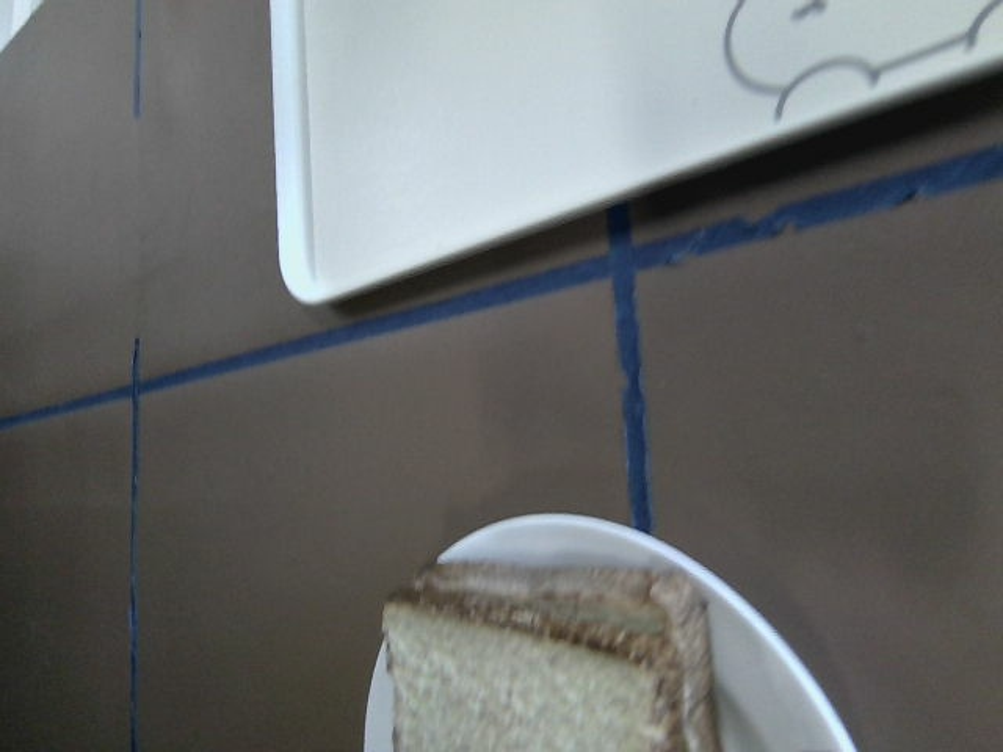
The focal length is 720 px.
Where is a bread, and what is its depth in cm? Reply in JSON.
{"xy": [513, 658], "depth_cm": 21.3}
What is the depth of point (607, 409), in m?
0.275
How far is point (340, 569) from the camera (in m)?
0.364
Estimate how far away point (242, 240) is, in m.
0.447
